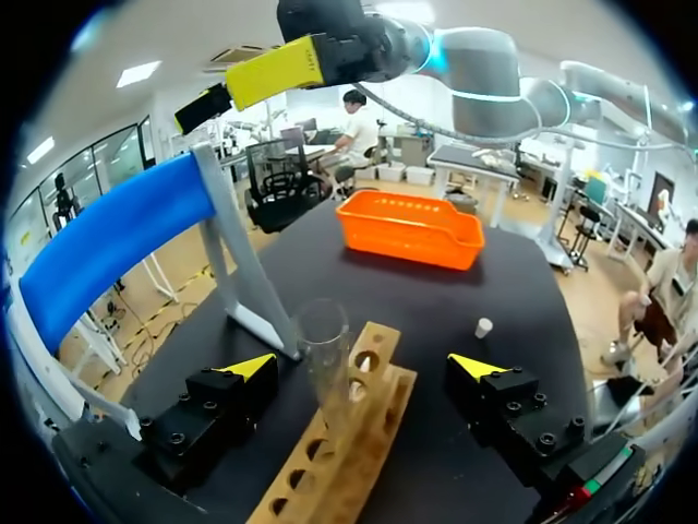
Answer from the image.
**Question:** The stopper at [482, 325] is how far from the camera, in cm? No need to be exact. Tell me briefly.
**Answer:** Estimated at 29 centimetres.

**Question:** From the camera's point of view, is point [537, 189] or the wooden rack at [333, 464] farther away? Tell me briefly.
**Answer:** I think point [537, 189].

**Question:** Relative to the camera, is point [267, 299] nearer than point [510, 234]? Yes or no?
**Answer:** Yes.

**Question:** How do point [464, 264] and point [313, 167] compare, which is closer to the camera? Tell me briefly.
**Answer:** Point [464, 264], it seems.

